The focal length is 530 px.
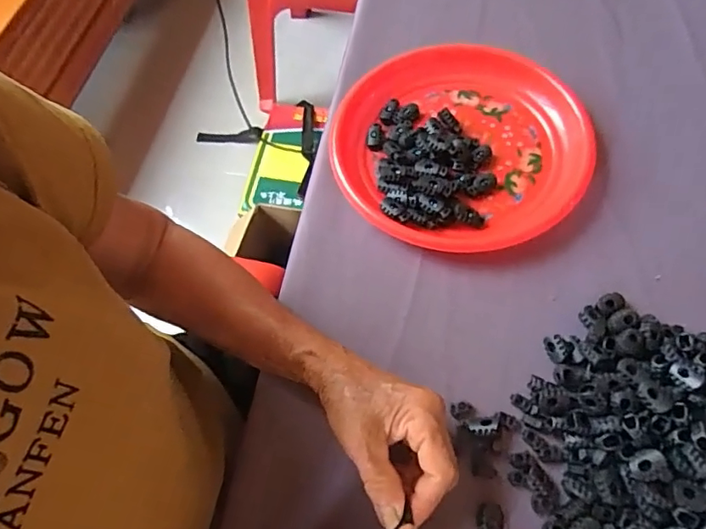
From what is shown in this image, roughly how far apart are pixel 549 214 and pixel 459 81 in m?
0.19

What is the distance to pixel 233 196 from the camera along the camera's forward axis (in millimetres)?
1265

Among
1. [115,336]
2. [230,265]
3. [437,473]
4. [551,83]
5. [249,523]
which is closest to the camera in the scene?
[115,336]

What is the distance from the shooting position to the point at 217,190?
1275 mm

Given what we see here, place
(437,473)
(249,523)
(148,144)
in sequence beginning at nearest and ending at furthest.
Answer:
(437,473), (249,523), (148,144)

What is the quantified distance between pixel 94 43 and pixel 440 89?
1200 mm

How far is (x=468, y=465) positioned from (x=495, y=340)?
0.10m

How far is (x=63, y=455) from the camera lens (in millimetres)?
243

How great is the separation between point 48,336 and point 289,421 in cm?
20.0

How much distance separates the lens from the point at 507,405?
0.38 m

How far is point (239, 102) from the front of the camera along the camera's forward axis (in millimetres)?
1239

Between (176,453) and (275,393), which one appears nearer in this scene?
(176,453)

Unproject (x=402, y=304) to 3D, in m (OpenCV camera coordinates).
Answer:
(0.040, 0.032, 0.428)

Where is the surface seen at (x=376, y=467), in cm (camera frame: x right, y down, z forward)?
(1.4, 12.0, 31.5)

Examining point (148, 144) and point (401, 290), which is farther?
point (148, 144)

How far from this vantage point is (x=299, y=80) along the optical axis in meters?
1.54

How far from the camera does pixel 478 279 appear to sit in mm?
437

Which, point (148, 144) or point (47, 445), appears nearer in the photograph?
point (47, 445)

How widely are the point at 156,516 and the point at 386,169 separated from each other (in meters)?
0.32

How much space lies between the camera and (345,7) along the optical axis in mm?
994

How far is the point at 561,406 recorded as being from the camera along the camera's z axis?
36.6 cm

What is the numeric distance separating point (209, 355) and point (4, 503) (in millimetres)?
307

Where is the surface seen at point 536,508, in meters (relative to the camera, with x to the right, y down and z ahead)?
(0.123, 0.163, 0.353)
